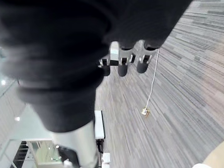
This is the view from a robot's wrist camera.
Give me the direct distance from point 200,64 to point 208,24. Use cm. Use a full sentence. The distance of point 200,64 from point 208,24 is about 24.3 cm.
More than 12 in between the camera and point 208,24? yep
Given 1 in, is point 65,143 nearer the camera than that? nope
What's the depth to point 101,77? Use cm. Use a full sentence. Point 101,77 lies at roughly 6.3 cm from the camera.
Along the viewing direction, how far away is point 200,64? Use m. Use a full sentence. In camera coordinates, point 200,64 has a depth of 0.741 m.
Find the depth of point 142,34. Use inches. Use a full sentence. In camera coordinates, point 142,34 has a depth of 3.0 in.
